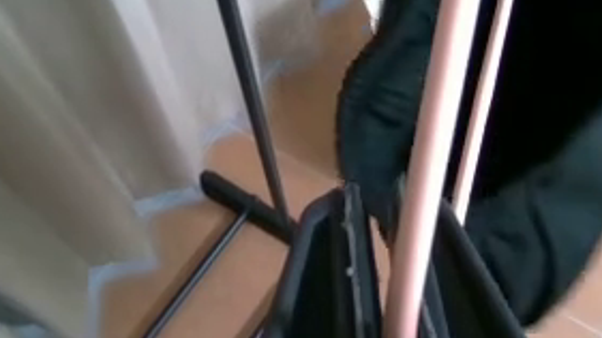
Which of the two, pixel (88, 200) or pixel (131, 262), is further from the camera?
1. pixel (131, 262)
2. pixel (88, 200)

1

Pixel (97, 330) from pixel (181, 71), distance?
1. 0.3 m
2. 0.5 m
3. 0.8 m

2

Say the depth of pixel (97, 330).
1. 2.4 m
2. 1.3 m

2

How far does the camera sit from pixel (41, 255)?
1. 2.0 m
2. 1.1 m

2

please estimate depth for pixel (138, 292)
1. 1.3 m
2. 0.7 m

1

